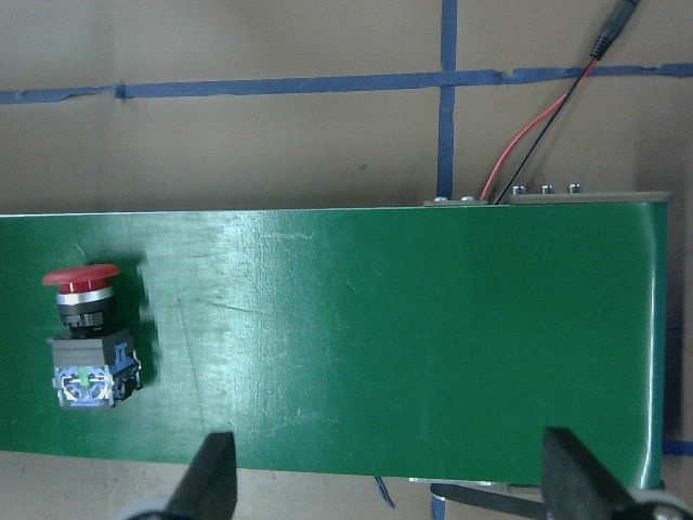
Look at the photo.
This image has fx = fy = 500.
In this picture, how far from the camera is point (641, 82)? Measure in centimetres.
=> 31.6
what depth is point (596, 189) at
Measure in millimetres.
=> 323
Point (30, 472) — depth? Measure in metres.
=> 0.401
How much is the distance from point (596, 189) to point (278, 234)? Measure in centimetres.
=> 20.4
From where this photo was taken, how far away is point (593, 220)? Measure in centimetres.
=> 25.8
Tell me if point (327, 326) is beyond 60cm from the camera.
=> No
